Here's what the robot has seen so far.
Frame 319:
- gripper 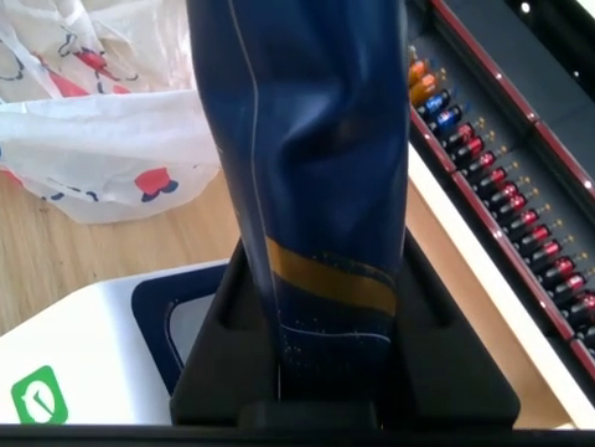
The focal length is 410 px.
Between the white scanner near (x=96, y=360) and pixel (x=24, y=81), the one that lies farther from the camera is pixel (x=24, y=81).
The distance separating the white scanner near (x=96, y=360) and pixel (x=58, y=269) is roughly 4 inches.
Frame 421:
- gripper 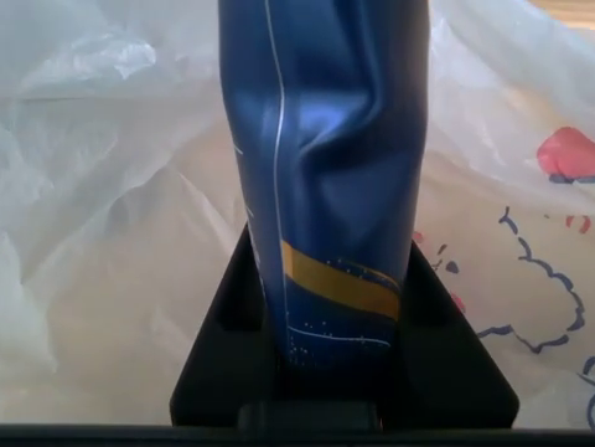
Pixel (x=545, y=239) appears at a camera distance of 8 inches.
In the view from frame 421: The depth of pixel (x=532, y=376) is 6 inches.
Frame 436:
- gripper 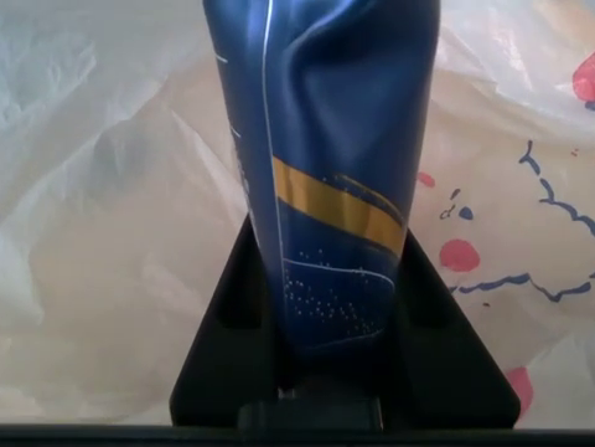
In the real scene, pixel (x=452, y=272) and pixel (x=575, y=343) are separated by 2 inches, point to point.
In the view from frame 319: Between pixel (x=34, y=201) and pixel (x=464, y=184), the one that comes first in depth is pixel (x=34, y=201).
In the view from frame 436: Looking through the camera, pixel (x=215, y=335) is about 3 inches away.
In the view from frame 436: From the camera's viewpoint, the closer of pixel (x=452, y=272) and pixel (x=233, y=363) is pixel (x=233, y=363).
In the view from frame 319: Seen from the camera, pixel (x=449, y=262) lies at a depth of 18 inches.
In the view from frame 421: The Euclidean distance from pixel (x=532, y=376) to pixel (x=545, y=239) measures 3 inches.
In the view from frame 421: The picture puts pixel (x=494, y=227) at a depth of 8 inches.
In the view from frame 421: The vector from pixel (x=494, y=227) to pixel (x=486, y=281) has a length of 1 inch.
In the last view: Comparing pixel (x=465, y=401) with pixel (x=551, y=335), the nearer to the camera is pixel (x=465, y=401).
